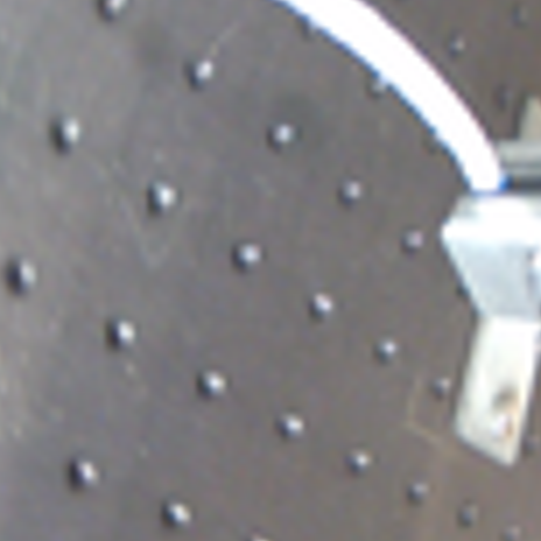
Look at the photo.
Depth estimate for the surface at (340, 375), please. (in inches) 7 in or so.
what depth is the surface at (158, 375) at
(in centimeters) The camera is 16 cm from the surface at (158, 375).
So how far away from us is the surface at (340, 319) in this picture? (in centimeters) Roughly 18 cm from the viewpoint.
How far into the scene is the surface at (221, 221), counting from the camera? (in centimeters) The depth is 16 cm.
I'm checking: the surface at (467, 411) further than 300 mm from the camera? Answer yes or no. No.
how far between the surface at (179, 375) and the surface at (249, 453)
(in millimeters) Just about 23 mm.
